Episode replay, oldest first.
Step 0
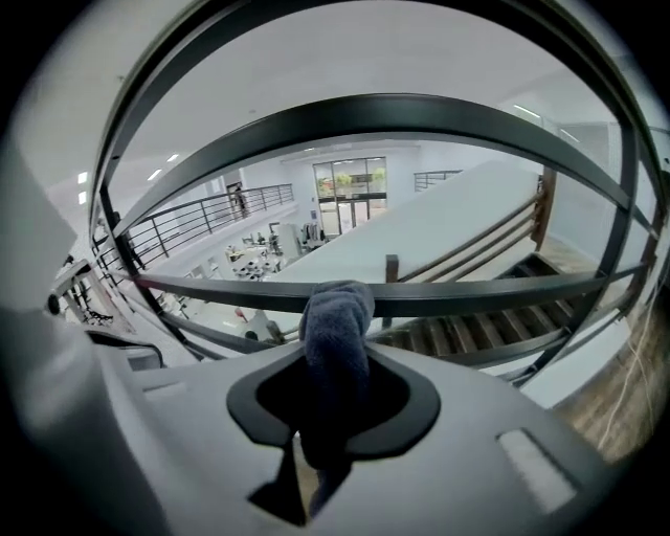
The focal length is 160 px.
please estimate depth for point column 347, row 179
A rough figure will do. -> approx. 23 feet
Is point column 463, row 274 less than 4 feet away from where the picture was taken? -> no
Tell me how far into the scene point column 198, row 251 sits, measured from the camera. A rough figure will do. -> approx. 9 feet
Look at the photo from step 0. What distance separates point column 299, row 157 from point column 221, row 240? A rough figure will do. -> approx. 17 feet
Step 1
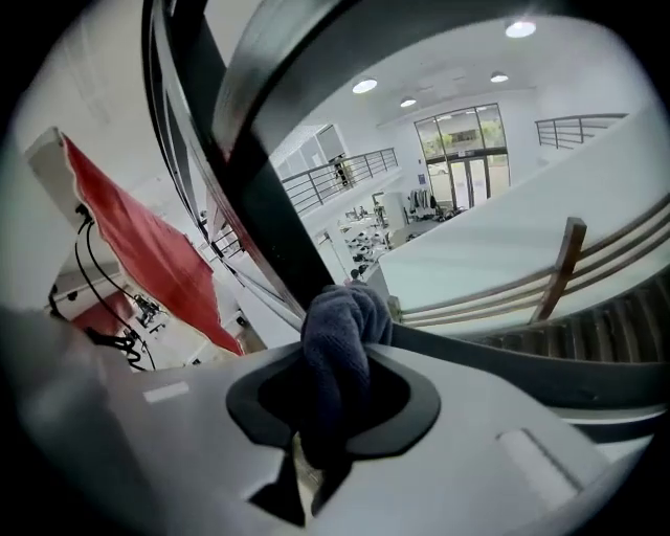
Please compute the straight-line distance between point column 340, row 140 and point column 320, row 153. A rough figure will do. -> approx. 3 feet
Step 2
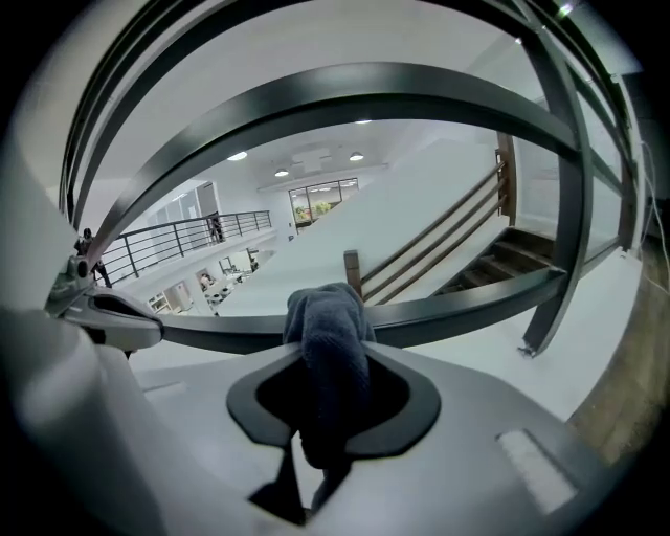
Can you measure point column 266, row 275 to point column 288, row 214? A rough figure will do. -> approx. 21 feet
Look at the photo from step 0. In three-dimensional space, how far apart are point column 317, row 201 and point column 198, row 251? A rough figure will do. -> approx. 19 feet
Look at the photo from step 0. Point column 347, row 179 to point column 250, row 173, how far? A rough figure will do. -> approx. 14 feet
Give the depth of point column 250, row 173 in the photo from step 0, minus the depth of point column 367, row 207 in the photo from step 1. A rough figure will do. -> -13 feet
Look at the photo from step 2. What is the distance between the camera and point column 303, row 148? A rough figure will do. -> approx. 17 feet
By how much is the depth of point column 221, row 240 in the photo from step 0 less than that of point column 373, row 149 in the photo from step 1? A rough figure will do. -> 6 feet
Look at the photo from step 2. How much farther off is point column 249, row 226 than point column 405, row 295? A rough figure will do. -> approx. 14 feet
